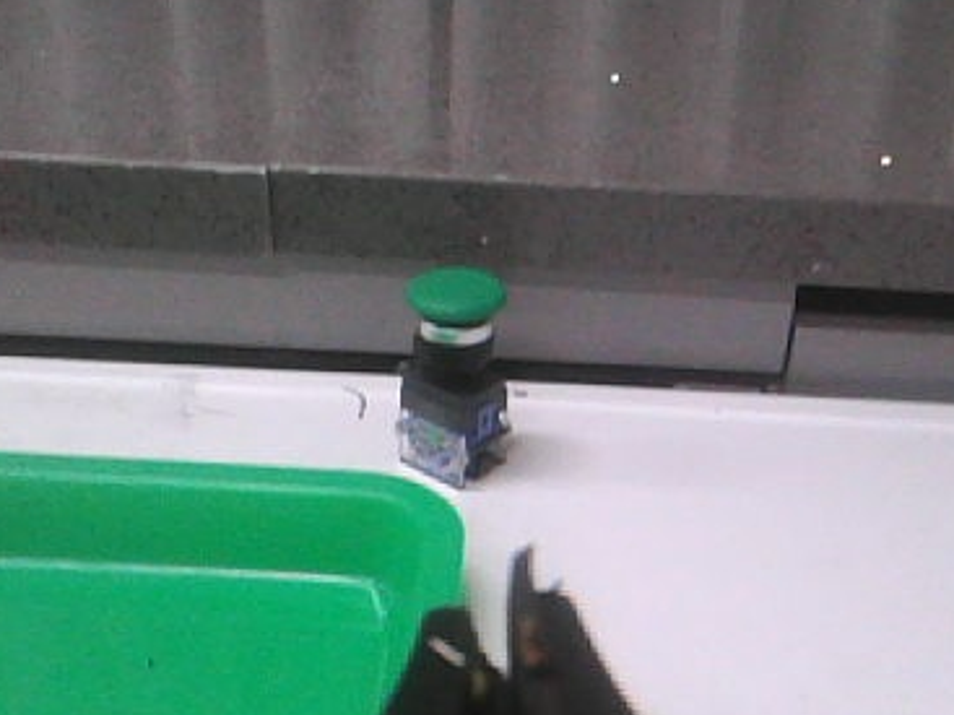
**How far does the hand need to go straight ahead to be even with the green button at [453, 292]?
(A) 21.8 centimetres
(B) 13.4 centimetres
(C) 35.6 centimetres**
C

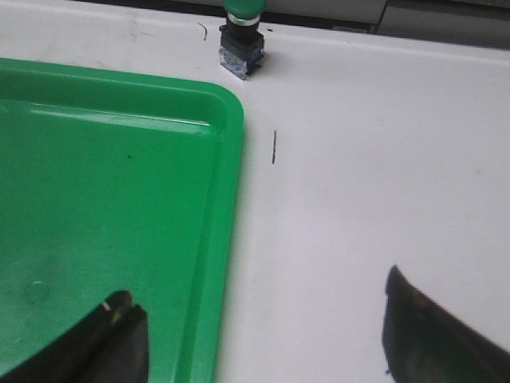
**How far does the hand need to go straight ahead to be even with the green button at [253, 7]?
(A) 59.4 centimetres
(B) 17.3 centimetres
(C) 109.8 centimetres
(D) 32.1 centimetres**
D

